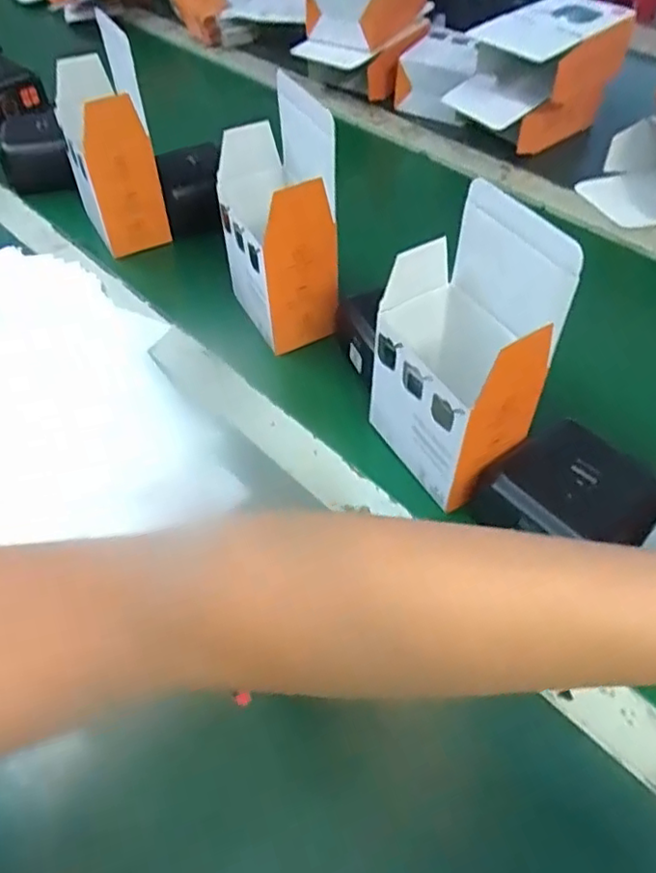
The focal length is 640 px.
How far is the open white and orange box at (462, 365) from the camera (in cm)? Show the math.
Edge pixels: (509, 195), (415, 479)
True size ≈ 19.2 cm
Size in the image = √((509 - 415)² + (479 - 195)²) = 299 px
Distance from the camera = focal length · true size / size in the image = 640 · 19.2 / 299 = 41.1 cm
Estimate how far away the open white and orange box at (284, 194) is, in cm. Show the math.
Edge pixels: (279, 69), (284, 354)
True size ≈ 23.0 cm
Size in the image = √((284 - 279)² + (354 - 69)²) = 285 px
Distance from the camera = focal length · true size / size in the image = 640 · 23.0 / 285 = 51.6 cm
